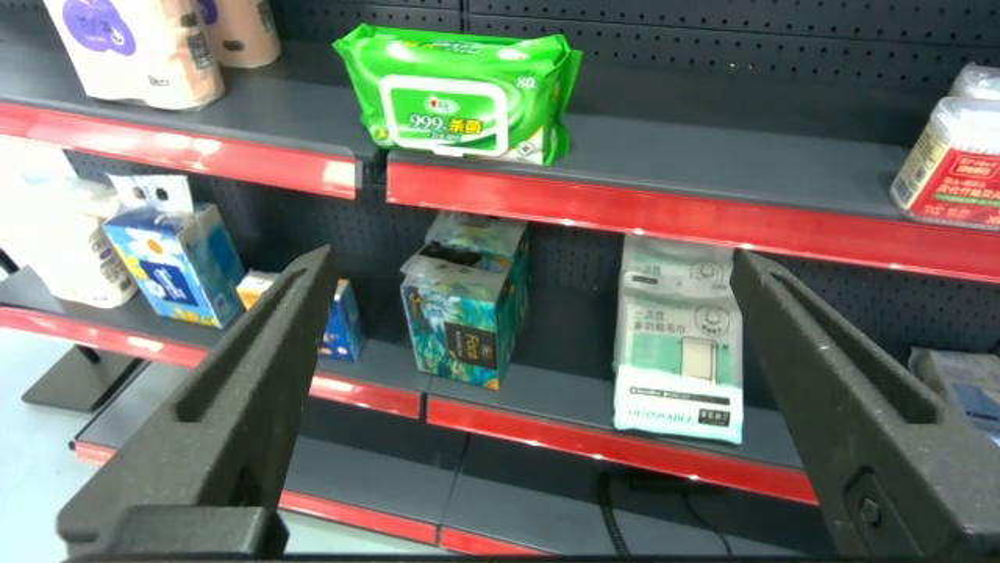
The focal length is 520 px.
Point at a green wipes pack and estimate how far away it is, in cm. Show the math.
Position in the image: (455, 94)
Edges: (354, 89), (569, 101)
Size in the image = √((569 - 354)² + (101 - 89)²) = 215 px
True size ≈ 19.0 cm
Depth = focal length × true size / size in the image = 520 × 19.0 / 215 = 46.0 cm
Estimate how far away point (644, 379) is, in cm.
70.7
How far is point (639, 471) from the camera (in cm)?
103.5
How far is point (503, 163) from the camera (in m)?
0.47
